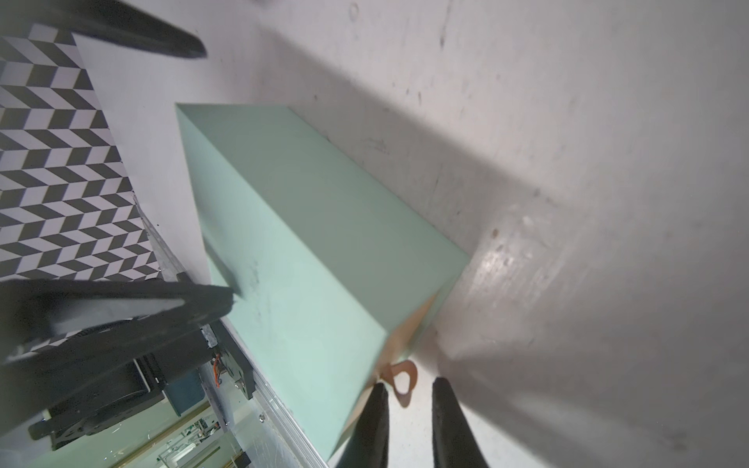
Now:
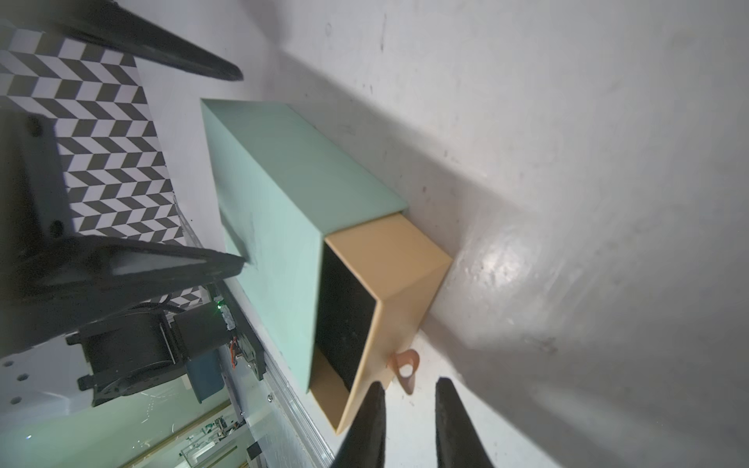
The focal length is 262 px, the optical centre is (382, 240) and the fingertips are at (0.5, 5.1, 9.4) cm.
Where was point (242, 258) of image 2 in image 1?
[230, 290]
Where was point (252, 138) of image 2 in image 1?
[248, 160]
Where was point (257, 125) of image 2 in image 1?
[253, 140]
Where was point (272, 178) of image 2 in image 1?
[280, 218]
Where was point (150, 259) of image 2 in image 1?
[108, 307]
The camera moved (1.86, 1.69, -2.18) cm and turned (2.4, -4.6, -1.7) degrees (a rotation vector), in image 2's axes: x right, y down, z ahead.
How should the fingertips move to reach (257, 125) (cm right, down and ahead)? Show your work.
In image 1: (253, 140)
Lens distortion: small, but non-square pixels can throw off triangulation
Depth by eye ≈ 11.4 cm
Right of the camera ≈ -5.5 cm
Down from the camera ≈ -4.7 cm
From the fingertips = (right, down, depth) − fingertips = (-5.5, -4.7, 11.4) − (0.5, 5.1, 9.4) = (-6.0, -9.8, 2.0) cm
Between the fingers? no
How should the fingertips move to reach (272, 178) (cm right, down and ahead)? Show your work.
In image 1: (280, 218)
Lens distortion: small
Without the rotation = (280, 218) rotated by (-2.4, 4.6, 1.7) degrees = (304, 227)
Parallax in y = 227 − 178 = 49 px
Pixels from centre = 227 − 240 = -13 px
Depth = (focal length × move down − pixels from centre × move ahead) ÷ parallax = (262 × 1.69 − (-13) × (-2.18)) ÷ 49 = (442.78 − 28.34) ÷ 49 = 414.44 ÷ 49 = 8.5 cm
Right of the camera = (x − centre x) × depth ÷ focal length = (272 − 382) × 8.5 ÷ 262 = -3.6 cm
Down from the camera = (y − centre y) × depth ÷ focal length = (178 − 240) × 8.5 ÷ 262 = -2.0 cm
From the fingertips = (right, down, depth) − fingertips = (-3.6, -2.0, 8.5) − (0.5, 5.1, 9.4) = (-4.1, -7.1, -0.9) cm
Between the fingers? no
